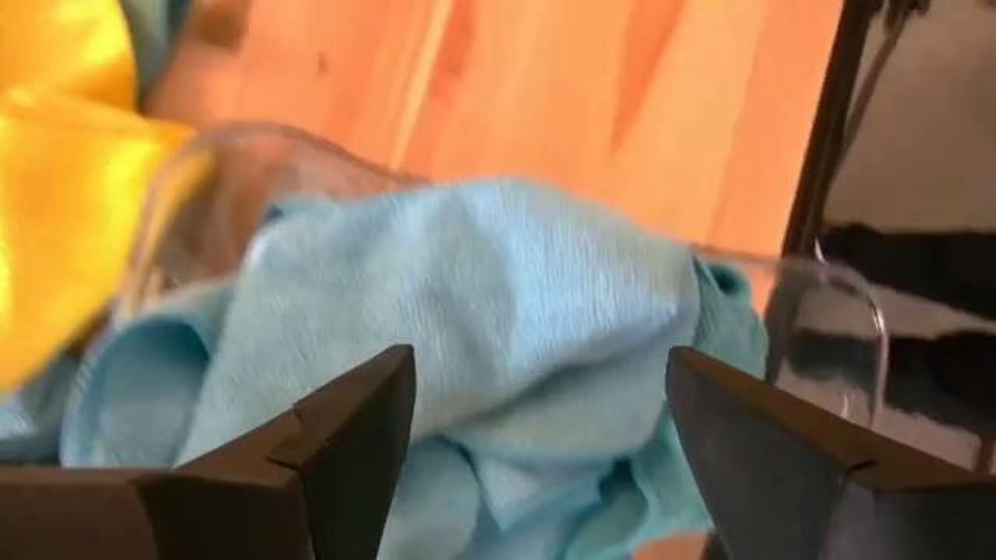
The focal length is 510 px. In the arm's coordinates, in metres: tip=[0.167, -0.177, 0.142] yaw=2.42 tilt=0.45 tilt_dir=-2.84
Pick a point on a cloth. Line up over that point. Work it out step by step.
Cloth: at (545, 301)
Where the gripper would land: (500, 352)
Offset right in the image ≈ 0.014 m
Offset up in the image ≈ 0.015 m
Image right, in the arm's axes = (cos(yaw), sin(yaw)) = (cos(2.42), sin(2.42)) = (-0.751, 0.661)
Image up, in the arm's axes = (-sin(yaw), cos(yaw)) = (-0.661, -0.751)
Move = offset right * image right + offset up * image up = 0.014 * (-0.751, 0.661) + 0.015 * (-0.661, -0.751) = (-0.020, -0.002) m
New position = tip + move = (0.167, -0.177) + (-0.020, -0.002) = (0.147, -0.179) m
Length of the move = sqrt((-0.020)^2 + (-0.002)^2) = 0.02010 m
Lined up already (within 0.02 m)? 0.02010 >= 0.02, so no
